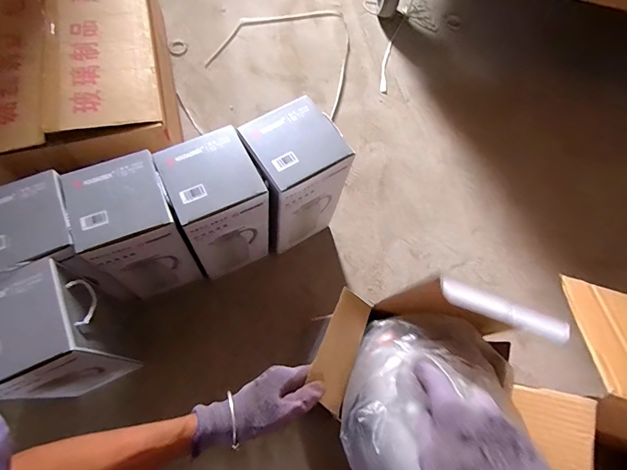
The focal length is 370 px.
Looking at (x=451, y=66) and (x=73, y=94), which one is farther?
(x=451, y=66)

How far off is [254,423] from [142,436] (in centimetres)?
11.0

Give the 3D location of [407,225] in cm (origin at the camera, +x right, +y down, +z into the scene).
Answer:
(21.8, -2.2, 91.1)

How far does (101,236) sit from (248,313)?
36.0cm

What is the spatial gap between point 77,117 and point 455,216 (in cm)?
83.9

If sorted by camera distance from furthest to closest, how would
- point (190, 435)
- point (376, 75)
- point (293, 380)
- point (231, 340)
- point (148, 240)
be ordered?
point (376, 75)
point (231, 340)
point (148, 240)
point (293, 380)
point (190, 435)

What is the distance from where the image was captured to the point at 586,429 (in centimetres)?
48.2

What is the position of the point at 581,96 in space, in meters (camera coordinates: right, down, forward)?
(0.768, -0.402, 1.170)

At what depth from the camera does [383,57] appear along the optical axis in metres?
1.10

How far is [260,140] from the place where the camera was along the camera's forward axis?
2.007 feet

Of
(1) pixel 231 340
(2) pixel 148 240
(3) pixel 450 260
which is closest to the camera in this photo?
(2) pixel 148 240

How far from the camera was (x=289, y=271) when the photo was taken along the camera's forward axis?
81.9 centimetres

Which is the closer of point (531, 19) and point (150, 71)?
point (150, 71)

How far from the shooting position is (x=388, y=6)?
1108 mm

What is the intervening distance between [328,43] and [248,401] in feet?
3.33

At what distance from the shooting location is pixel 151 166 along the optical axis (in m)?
0.58

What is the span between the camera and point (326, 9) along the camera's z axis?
1.17 meters

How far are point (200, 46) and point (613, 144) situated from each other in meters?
1.20

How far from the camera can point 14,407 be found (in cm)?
58.5

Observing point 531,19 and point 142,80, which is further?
point 531,19

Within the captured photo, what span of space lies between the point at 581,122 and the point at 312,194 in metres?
0.97

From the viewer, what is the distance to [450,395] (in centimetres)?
28.1

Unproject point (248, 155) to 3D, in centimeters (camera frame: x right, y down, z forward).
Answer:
(-10.8, -13.0, 59.9)
